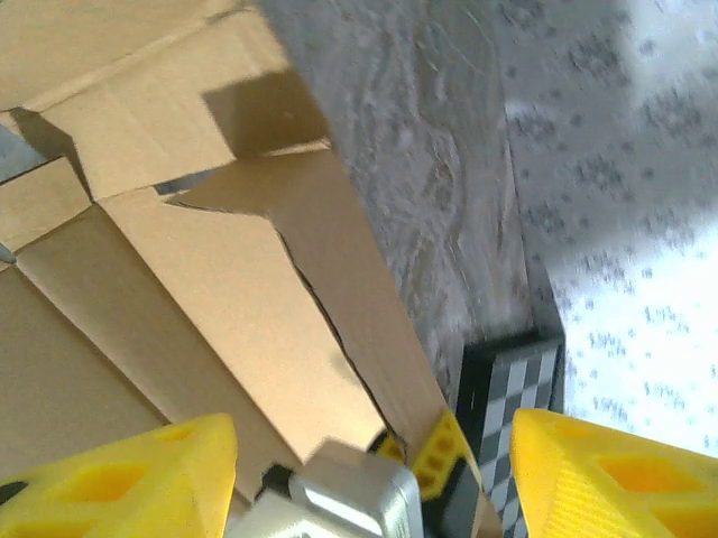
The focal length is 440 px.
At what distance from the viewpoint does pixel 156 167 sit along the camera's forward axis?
0.20 m

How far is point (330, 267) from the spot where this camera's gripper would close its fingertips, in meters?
0.08

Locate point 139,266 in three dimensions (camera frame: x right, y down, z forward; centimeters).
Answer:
(-13.6, -0.2, 26.6)

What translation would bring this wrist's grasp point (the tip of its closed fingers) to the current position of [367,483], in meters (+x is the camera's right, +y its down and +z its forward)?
(0.000, 0.037, 0.055)

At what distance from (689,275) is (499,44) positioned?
1.026 ft

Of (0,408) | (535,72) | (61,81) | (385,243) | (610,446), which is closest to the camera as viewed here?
(610,446)

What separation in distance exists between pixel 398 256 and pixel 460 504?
0.24 m

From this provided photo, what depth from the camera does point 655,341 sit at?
1.690ft

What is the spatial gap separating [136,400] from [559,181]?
0.47m

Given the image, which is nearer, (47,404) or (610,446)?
(610,446)

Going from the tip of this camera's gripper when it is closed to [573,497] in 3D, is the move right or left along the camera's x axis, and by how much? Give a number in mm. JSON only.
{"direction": "right", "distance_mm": 30}

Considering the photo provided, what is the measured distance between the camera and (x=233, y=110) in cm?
16.6

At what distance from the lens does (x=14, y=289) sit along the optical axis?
0.746 feet

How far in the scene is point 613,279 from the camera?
51.3 cm

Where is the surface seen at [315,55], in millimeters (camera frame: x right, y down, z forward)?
(-36, -159, 325)

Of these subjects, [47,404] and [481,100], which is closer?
[47,404]

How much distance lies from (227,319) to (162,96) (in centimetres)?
14.1

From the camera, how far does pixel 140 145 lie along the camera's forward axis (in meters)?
0.20

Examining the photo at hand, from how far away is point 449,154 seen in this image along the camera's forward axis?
1.462 ft

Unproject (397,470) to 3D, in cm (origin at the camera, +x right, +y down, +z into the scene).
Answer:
(1.2, 7.0, 15.2)

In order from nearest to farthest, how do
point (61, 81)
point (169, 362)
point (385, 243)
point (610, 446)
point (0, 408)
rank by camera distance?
1. point (610, 446)
2. point (61, 81)
3. point (0, 408)
4. point (169, 362)
5. point (385, 243)

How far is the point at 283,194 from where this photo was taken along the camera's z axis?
148mm

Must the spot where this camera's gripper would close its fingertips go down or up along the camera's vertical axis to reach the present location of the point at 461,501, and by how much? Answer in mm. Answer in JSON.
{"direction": "down", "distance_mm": 77}

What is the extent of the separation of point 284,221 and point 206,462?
0.08m

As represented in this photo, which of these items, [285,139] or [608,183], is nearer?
[285,139]

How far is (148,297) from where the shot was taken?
0.27 metres

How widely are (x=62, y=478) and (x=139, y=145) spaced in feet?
0.55
